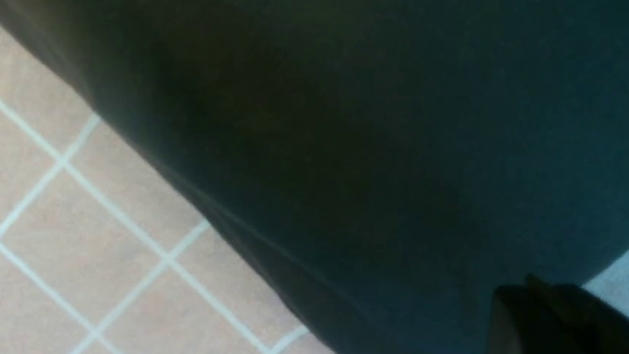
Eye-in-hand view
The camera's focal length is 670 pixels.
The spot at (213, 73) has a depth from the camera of 188 millimetres.
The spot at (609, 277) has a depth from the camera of 214 millimetres.
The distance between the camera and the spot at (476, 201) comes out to 188 millimetres.
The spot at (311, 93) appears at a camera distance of 186 millimetres.
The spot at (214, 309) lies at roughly 231 millimetres from the camera.
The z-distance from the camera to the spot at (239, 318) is 230 millimetres.
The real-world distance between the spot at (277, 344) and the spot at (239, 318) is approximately 16 millimetres.
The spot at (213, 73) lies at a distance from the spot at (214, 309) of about 86 millimetres.
